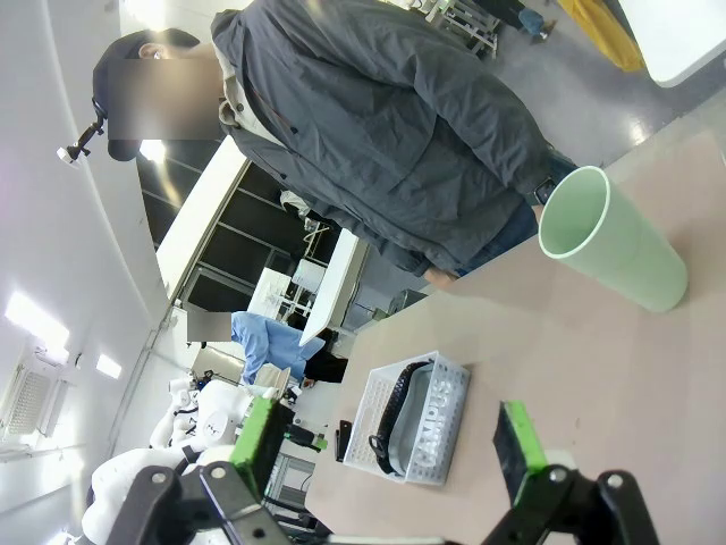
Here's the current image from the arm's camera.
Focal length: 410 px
Pick the nearer of the spot at pixel [474, 250] and the cup at pixel [611, 240].
Answer: the cup at pixel [611, 240]
What depth would a depth sensor at the camera report for the spot at pixel [504, 194]? (in cm) Roughly is fine.
Answer: around 70 cm
the depth at the spot at pixel [611, 198]? (in cm) Roughly is fine.
Answer: around 28 cm
Depth estimate for the spot at pixel [143, 483], please. (in cm) Roughly is fine.
Answer: around 9 cm
In this picture, how far from the camera is the spot at pixel [601, 267]? (in cm) Roughly is fine.
Answer: around 31 cm
Check whether the spot at pixel [234, 263] lies at a greater depth than the spot at pixel [700, 397]. Write 1 for yes and 0 for no.
Answer: 1
